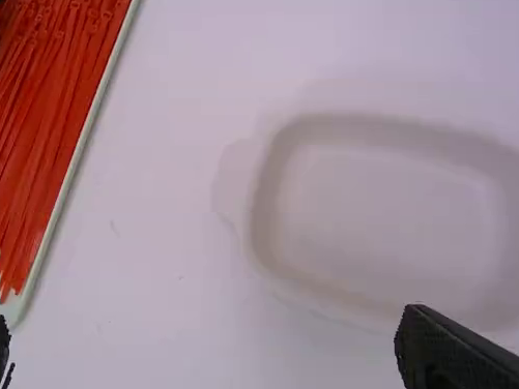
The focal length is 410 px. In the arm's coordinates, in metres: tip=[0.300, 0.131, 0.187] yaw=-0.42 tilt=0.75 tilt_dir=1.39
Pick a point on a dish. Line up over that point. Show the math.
Dish: pixel (323, 126)
Going straight down, the gripper lands at: (270, 306)
Offset right in the image ≈ 0.047 m
Offset up in the image ≈ 0.130 m
Image right, in the arm's axes = (cos(yaw), sin(yaw)) = (cos(-0.42), sin(-0.42)) = (0.913, -0.408)
Image up, in the arm's axes = (-sin(yaw), cos(yaw)) = (0.408, 0.913)
Move = offset right * image right + offset up * image up = 0.047 * (0.913, -0.408) + 0.130 * (0.408, 0.913) = (0.096, 0.100) m
New position = tip + move = (0.300, 0.131) + (0.096, 0.100) = (0.396, 0.231) m
Length of the move = sqrt(0.096^2 + 0.100^2) = 0.139 m
Already lined up (within 0.02 m)? 0.139 >= 0.02, so no
